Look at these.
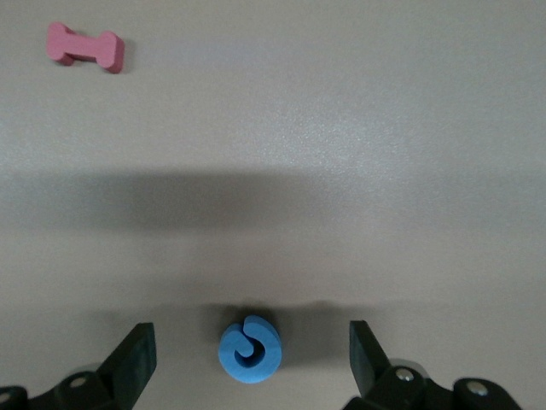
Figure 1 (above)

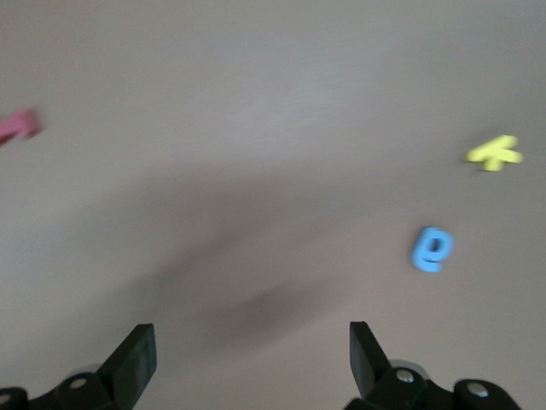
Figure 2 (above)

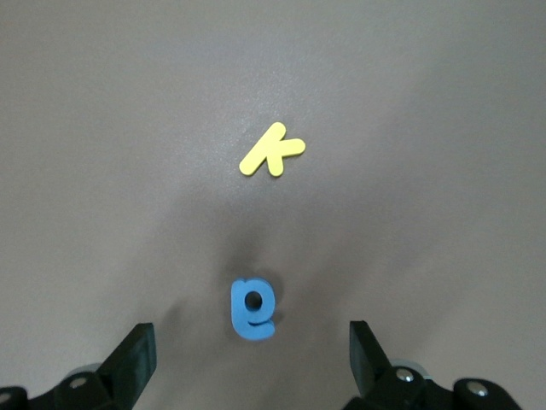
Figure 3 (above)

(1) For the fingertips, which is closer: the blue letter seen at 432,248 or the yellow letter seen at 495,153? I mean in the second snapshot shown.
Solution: the blue letter
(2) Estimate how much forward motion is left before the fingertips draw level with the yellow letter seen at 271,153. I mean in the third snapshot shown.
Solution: 0.029 m
